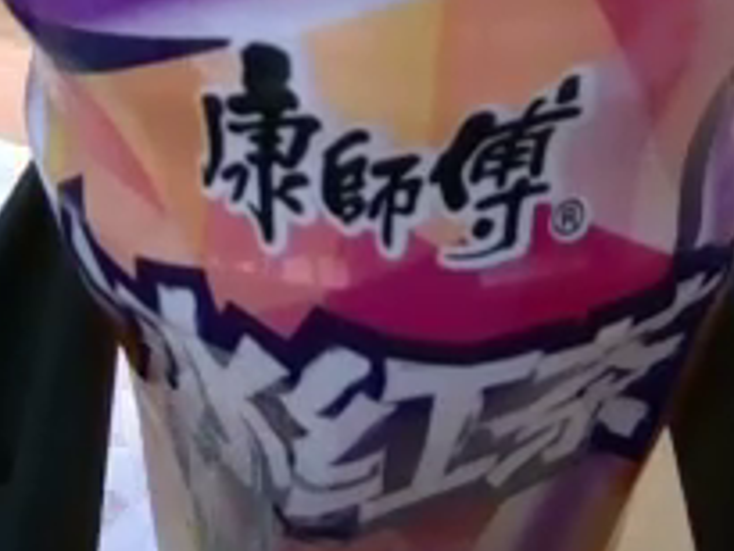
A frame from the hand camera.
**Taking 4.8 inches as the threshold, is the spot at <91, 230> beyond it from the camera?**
No.

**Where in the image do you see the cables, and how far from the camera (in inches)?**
I'd need a view that shows the cables, and this one doesn't.

